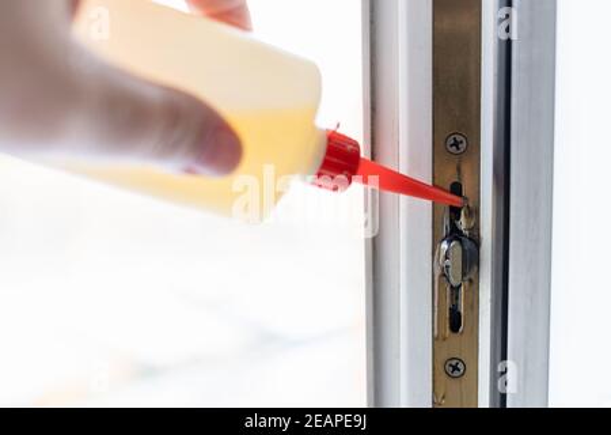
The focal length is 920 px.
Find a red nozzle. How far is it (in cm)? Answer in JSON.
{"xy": [371, 174], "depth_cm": 33.4}
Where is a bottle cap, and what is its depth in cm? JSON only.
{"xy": [338, 162], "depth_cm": 32.4}
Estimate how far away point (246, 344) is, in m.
0.40
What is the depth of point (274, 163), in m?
0.33
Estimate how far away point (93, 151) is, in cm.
30.5
